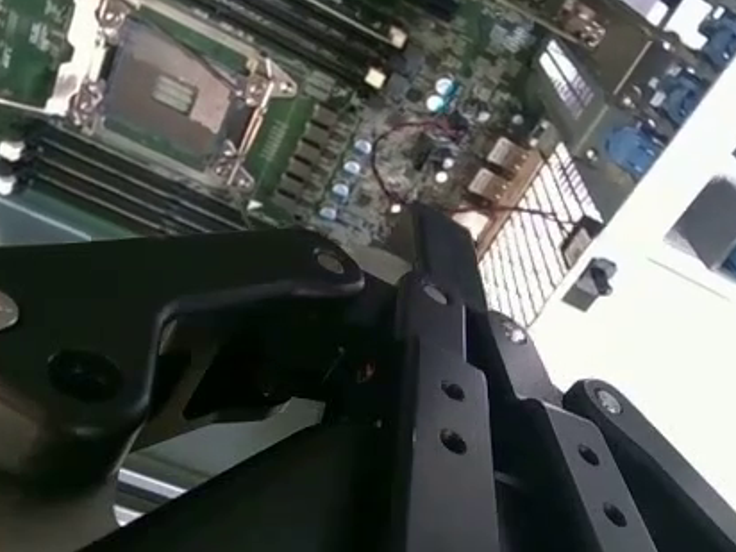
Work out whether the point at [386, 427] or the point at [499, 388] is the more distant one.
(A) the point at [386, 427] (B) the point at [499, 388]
(B)
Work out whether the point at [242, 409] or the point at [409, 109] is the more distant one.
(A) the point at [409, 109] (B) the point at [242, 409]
(A)
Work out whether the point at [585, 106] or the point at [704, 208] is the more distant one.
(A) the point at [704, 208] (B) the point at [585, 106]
(A)
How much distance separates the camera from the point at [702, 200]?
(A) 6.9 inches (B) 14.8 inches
(B)
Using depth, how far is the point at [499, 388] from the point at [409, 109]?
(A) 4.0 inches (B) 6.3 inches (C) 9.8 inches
(C)
